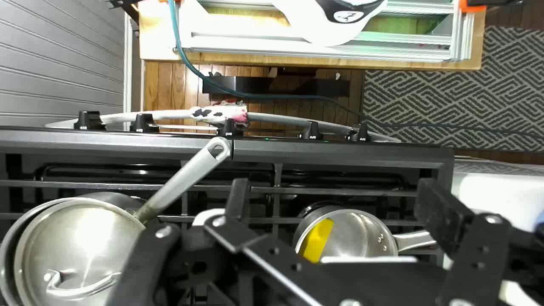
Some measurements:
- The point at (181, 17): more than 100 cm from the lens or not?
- no
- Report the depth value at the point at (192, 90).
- The camera is 142.4 cm from the point at (192, 90).
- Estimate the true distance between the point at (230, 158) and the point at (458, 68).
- Just about 44.9 cm.
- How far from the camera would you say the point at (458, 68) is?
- Approximately 57.6 cm.
